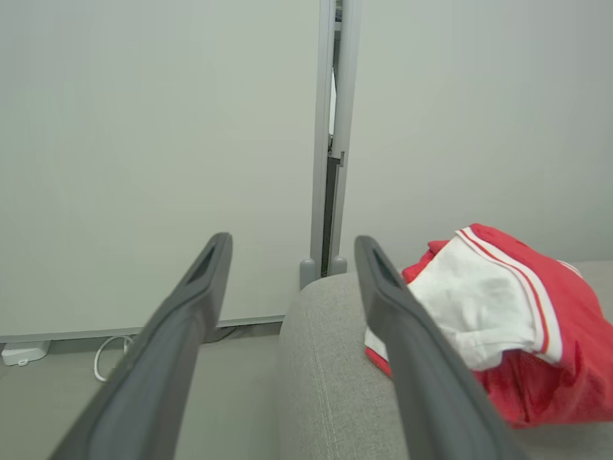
How big is the depth gap between the surface at (285, 215) and the surface at (119, 131)? Give it in inches. Use a full sentence.
The distance from the camera to the surface at (285, 215) exceeds that to the surface at (119, 131) by 5.3 in.
How big is the depth gap between the surface at (464, 21) and the surface at (365, 410)? Give it in inches. Use a full sentence.
The distance from the camera to the surface at (464, 21) exceeds that to the surface at (365, 410) by 13.7 in.
How big is the depth gap between the surface at (335, 252) and the surface at (76, 193)? Give it in inches. Use a full sentence.
The distance from the camera to the surface at (335, 252) exceeds that to the surface at (76, 193) by 6.9 in.
How far back from the lens is the surface at (150, 95)? Give it in inches. Use a full sentence.
From the lens, the surface at (150, 95) is about 22.9 in away.
How far from the surface at (119, 131) is the surface at (365, 410)? Give it in inches. Use a full sentence.
The straight-line distance between the surface at (365, 410) and the surface at (119, 131) is 24.9 in.
what's the real distance the surface at (464, 21) to the surface at (285, 215)
Give it in inches. Use a full sentence.
Measured in 3D, the distance from the surface at (464, 21) to the surface at (285, 215) is 21.6 in.
Q: distance between the surface at (76, 193) and the surface at (150, 95)? Give it in inches. Use a full sentence.
Measured point to point, the surface at (76, 193) and the surface at (150, 95) are 10.1 in apart.
